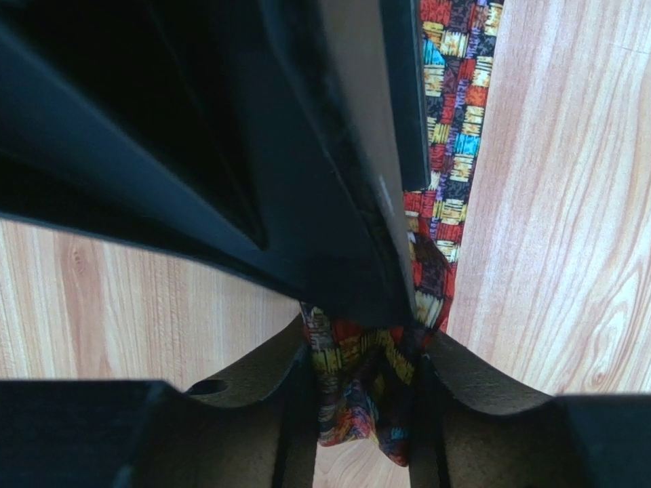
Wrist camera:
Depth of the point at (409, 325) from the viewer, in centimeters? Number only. 10.0
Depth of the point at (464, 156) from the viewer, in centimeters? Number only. 12.0
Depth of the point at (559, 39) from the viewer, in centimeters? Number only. 12.5
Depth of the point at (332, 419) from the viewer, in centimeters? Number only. 11.0
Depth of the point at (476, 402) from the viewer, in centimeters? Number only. 6.0
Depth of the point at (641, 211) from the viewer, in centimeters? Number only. 13.5
